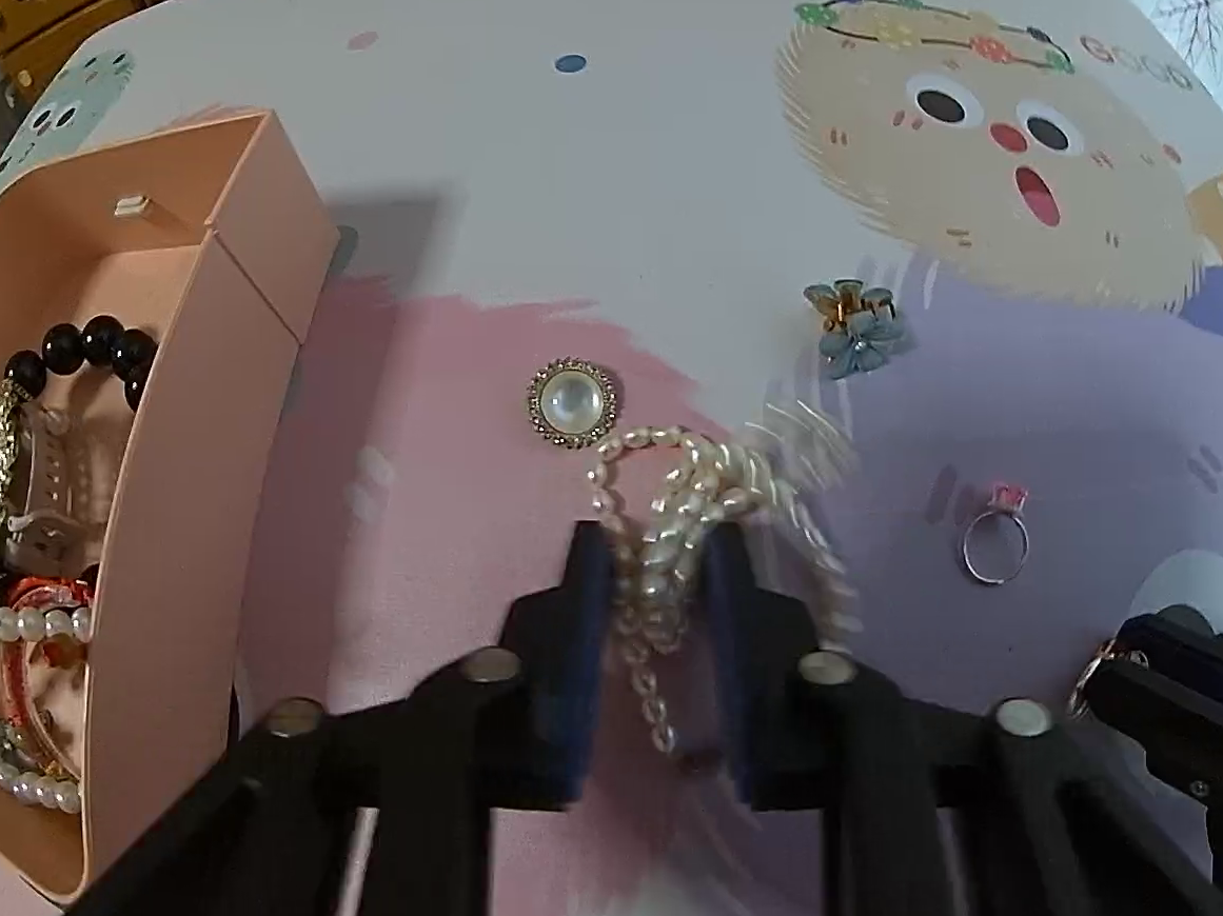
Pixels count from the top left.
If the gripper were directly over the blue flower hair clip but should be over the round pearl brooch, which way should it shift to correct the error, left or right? Left
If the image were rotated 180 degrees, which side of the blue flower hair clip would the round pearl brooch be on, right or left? Right
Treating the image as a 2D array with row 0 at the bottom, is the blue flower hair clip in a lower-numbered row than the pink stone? No
